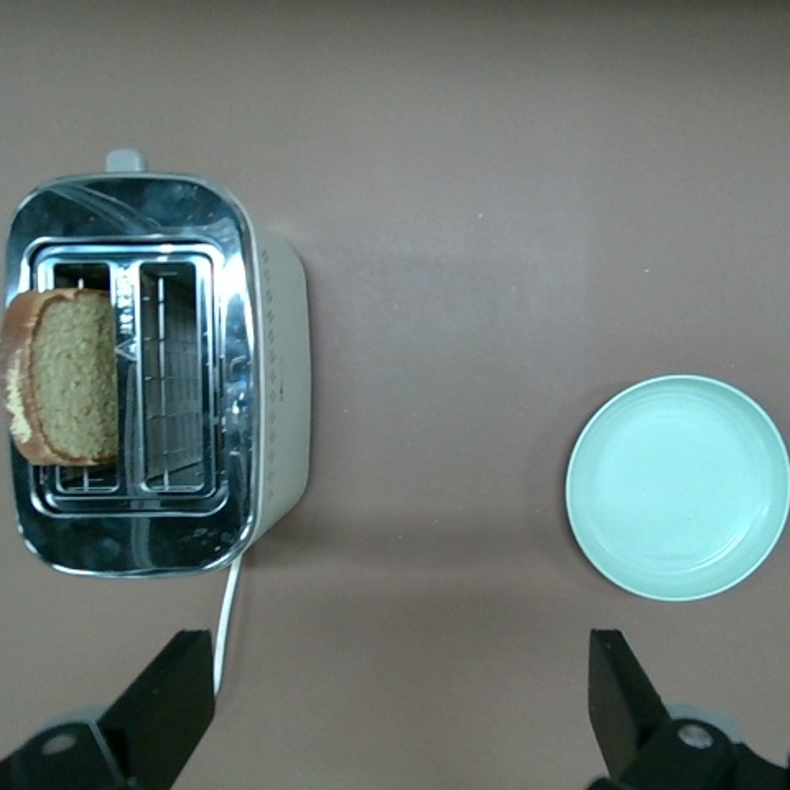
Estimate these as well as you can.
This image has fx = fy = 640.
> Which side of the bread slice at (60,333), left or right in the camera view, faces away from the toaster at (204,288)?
left
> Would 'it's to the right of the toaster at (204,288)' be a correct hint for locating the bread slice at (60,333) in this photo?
no
